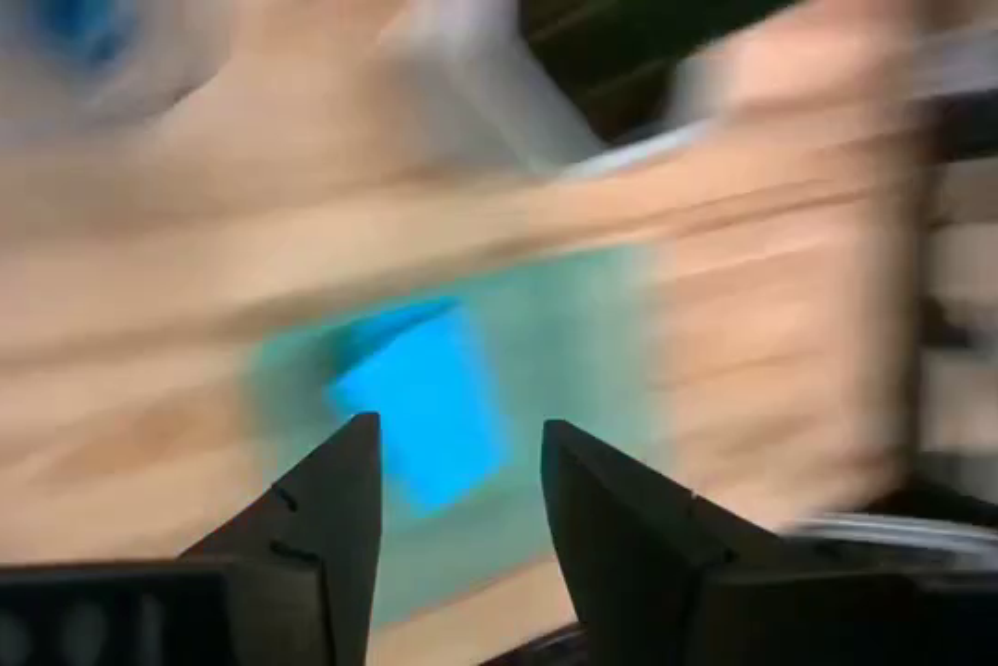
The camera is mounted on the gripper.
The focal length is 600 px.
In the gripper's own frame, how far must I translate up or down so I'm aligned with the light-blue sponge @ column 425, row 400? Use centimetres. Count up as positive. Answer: -9.9
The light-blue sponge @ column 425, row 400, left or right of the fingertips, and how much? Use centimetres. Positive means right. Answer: -0.5
